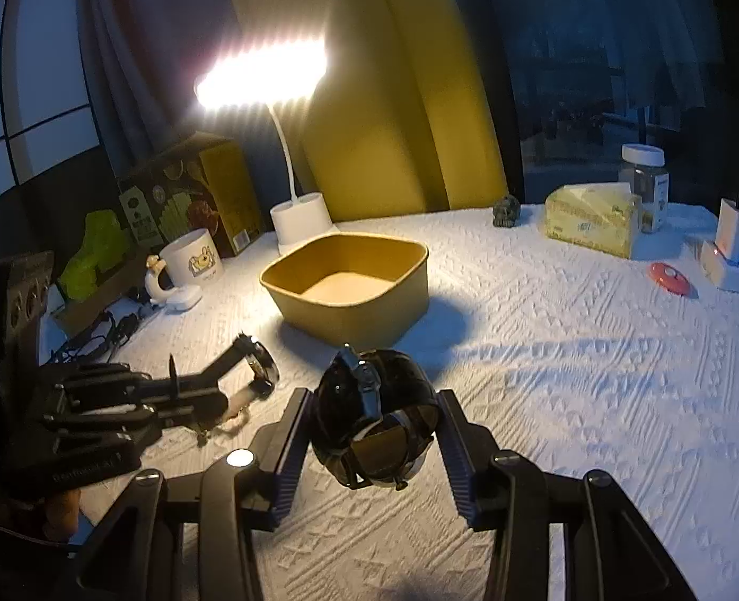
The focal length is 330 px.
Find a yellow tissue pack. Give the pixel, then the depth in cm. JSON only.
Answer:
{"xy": [589, 218], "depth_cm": 30.5}

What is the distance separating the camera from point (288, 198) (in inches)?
25.12

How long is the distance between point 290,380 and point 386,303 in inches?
4.20

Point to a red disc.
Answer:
(671, 278)

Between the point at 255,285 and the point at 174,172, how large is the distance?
0.30 meters

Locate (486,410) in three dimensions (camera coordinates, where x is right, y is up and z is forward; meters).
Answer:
(0.077, -0.071, 0.194)

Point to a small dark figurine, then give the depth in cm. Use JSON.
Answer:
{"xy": [506, 210], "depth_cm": 40.4}

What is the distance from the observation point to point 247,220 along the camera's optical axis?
23.95 inches

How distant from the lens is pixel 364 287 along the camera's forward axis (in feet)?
1.17

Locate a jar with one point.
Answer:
(645, 184)

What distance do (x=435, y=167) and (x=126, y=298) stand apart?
616 millimetres

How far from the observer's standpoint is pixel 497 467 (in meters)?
0.07

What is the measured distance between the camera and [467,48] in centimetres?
33.0

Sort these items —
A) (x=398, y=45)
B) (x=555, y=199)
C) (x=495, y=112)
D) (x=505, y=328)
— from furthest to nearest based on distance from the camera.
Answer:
(x=495, y=112)
(x=398, y=45)
(x=555, y=199)
(x=505, y=328)

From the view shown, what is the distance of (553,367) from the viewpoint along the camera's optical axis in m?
0.20

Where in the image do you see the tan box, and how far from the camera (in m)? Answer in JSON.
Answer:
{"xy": [345, 285], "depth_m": 0.372}

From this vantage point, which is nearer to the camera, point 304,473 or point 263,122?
point 304,473

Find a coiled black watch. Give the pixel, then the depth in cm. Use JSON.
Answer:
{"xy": [375, 407], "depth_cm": 8.2}

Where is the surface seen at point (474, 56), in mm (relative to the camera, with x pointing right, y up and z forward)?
(143, 338, 338)

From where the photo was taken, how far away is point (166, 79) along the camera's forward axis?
481 mm

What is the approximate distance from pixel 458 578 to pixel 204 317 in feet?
1.36

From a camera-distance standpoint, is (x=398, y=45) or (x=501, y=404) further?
(x=398, y=45)

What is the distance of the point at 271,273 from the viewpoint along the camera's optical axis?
341mm
